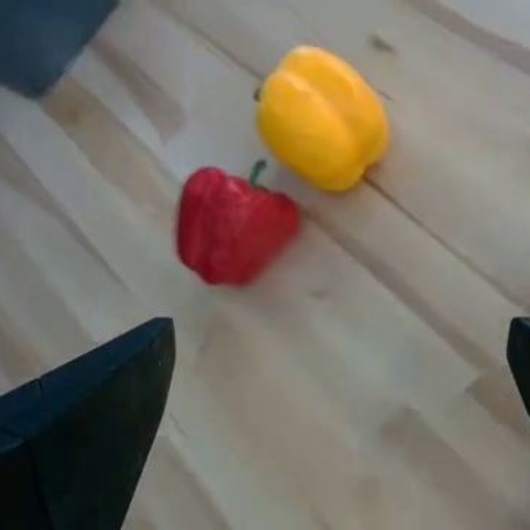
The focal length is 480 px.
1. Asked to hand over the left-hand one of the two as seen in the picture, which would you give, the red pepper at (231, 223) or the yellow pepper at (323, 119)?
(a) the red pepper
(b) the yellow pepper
(a) the red pepper
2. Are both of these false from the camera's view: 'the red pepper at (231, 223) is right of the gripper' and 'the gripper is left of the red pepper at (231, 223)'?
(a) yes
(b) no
(a) yes
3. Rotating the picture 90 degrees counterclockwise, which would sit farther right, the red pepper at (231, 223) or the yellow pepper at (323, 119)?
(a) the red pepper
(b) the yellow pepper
(a) the red pepper
